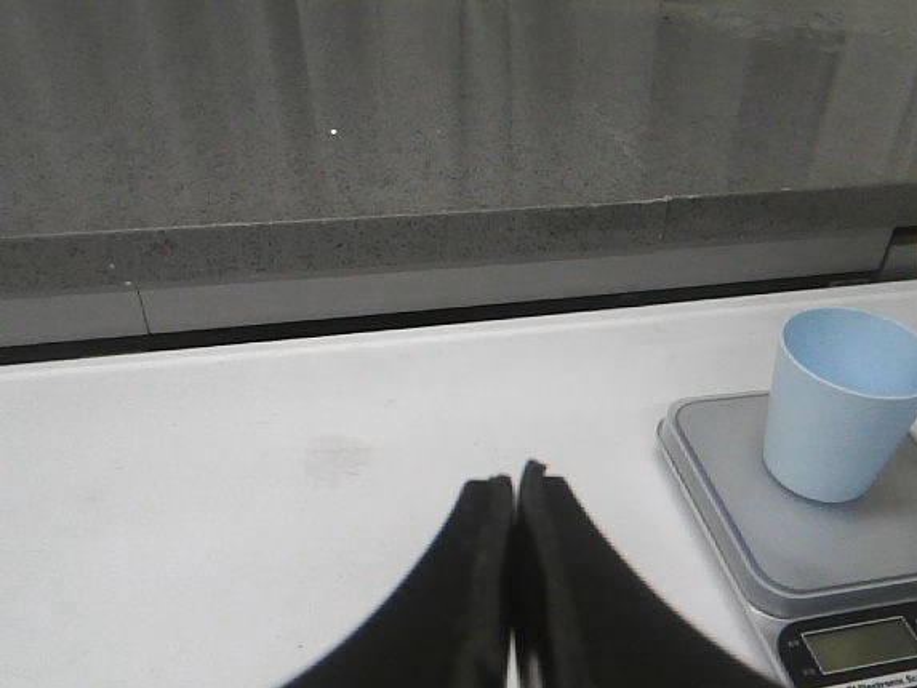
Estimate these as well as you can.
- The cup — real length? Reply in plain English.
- The actual length of the cup is close to 10.1 cm.
